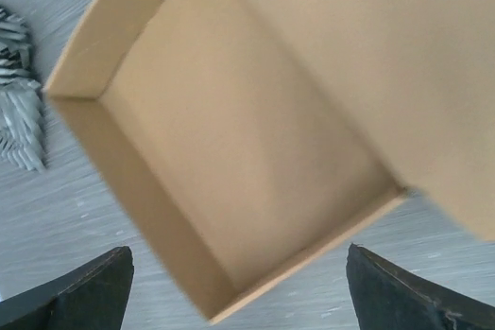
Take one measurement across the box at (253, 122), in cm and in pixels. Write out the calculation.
True size ~ 29.2 cm
Edges: (99, 169), (484, 52)
Apparent size = sqrt((484 - 99)**2 + (169 - 52)**2) = 402 px
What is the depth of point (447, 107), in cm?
20.5
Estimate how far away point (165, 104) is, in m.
0.354
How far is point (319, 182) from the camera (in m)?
0.304
